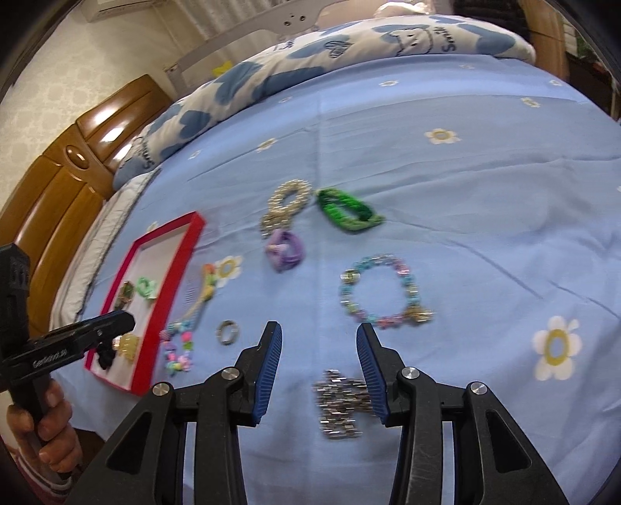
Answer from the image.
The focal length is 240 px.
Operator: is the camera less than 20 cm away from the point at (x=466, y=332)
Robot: Yes.
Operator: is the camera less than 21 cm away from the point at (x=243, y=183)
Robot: No.
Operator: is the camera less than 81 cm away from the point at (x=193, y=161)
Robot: Yes.
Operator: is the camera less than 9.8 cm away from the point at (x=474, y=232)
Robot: No.
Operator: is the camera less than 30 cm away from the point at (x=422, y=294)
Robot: Yes.
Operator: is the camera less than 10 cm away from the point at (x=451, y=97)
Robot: No.
